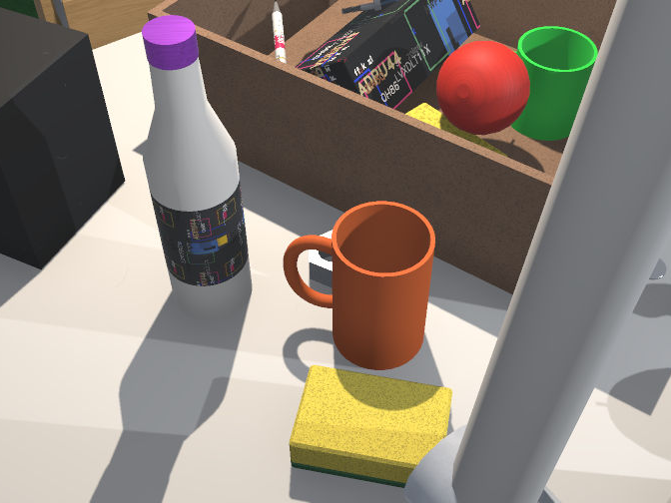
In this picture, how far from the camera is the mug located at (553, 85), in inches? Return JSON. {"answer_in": 28.6}
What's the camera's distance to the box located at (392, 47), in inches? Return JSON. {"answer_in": 29.1}
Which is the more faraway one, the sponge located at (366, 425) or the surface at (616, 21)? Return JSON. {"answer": "sponge located at (366, 425)"}
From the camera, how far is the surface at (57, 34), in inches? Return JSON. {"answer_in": 24.7}
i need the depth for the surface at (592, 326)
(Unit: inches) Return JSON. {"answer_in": 12.1}
